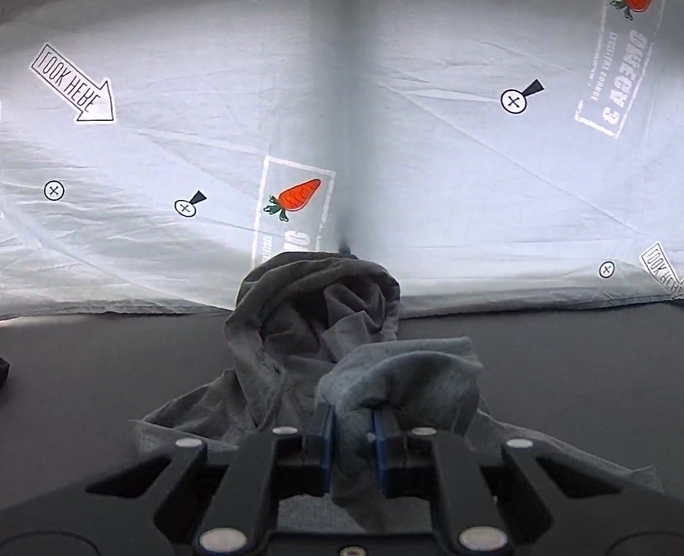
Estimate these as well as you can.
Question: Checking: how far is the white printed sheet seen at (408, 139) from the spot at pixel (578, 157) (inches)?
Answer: 8.2 inches

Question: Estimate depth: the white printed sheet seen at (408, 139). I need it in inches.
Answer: 17.6 inches

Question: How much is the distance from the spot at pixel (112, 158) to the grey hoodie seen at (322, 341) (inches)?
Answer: 12.9 inches

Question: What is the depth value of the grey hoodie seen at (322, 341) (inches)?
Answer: 18.2 inches

